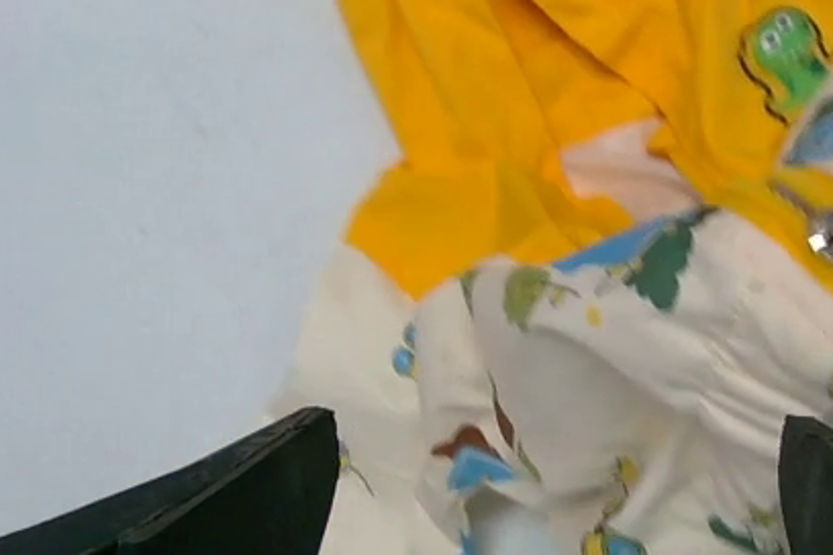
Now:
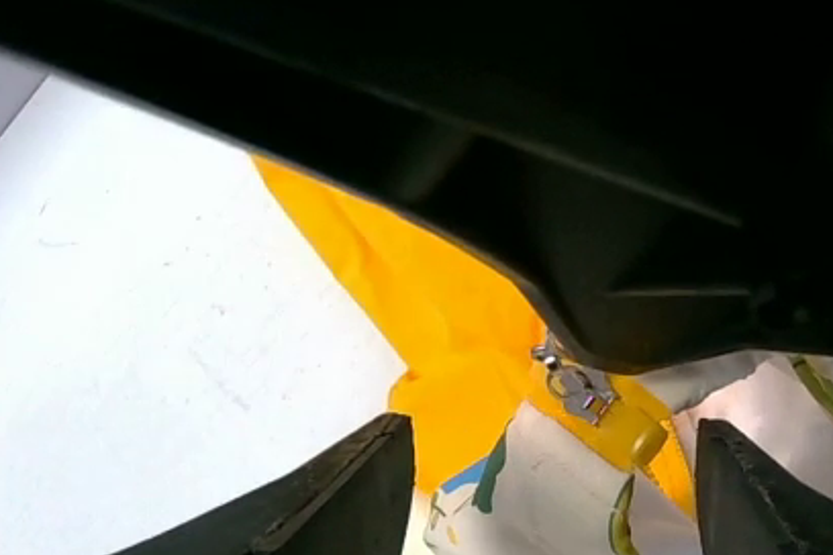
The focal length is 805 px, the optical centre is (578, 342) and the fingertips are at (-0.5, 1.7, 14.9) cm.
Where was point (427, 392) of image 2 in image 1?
[421, 186]
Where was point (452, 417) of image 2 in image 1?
[440, 214]
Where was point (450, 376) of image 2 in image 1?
[448, 177]
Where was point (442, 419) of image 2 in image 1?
[430, 213]
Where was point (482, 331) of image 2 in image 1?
[492, 143]
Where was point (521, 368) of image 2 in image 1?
[531, 189]
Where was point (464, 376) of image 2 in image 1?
[462, 182]
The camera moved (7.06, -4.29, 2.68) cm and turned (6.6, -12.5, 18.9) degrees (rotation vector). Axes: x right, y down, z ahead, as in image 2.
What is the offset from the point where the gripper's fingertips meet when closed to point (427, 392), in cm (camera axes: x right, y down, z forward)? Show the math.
Match in image 1: (421, 186)
Lens distortion: small
Corrected for the turn = (421, 186) rotated by (-6.6, 12.5, -18.9) degrees = (571, 310)
Parallax in x = 571 - 427 = 144 px
Pixels from centre = 571 - 578 = -7 px
Depth = (focal length · move right - pixels from centre · move ahead) / parallax = (805 · 7.06 - (-7) · 2.68) / 144 = (5683.3 - (-18.76)) / 144 = 5702.06 / 144 = 39.6 cm
Right of the camera = (x - centre x) · depth / focal length = (427 - 578) · 39.6 / 805 = -7.4 cm
Down from the camera = (y - centre y) · depth / focal length = (392 - 342) · 39.6 / 805 = 2.5 cm
From the fingertips = (right, down, depth) - fingertips = (-7.4, 2.5, 39.6) - (-0.5, 1.7, 14.9) = (-6.9, 0.8, 24.7) cm
Between the fingers? no
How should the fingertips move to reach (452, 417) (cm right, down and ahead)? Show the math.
Match in image 1: (440, 214)
Lens distortion: small
Corrected for the turn = (440, 214) rotated by (-6.6, 12.5, -18.9) degrees = (596, 330)
Parallax in x = 596 - 452 = 144 px
Pixels from centre = 596 - 578 = 18 px
Depth = (focal length · move right - pixels from centre · move ahead) / parallax = (805 · 7.06 - 18 · 2.68) / 144 = (5683.3 - 48.24) / 144 = 5635.06 / 144 = 39.1 cm
Right of the camera = (x - centre x) · depth / focal length = (452 - 578) · 39.1 / 805 = -6.1 cm
Down from the camera = (y - centre y) · depth / focal length = (417 - 342) · 39.1 / 805 = 3.6 cm
From the fingertips = (right, down, depth) - fingertips = (-6.1, 3.6, 39.1) - (-0.5, 1.7, 14.9) = (-5.6, 1.9, 24.2) cm
Between the fingers? no
